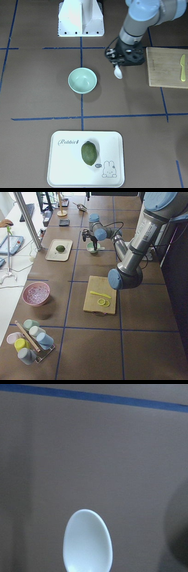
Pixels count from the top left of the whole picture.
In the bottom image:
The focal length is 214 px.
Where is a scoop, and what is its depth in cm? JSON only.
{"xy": [87, 550], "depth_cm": 15.8}
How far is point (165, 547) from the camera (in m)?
0.285
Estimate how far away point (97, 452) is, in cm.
27.3
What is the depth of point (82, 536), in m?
0.163
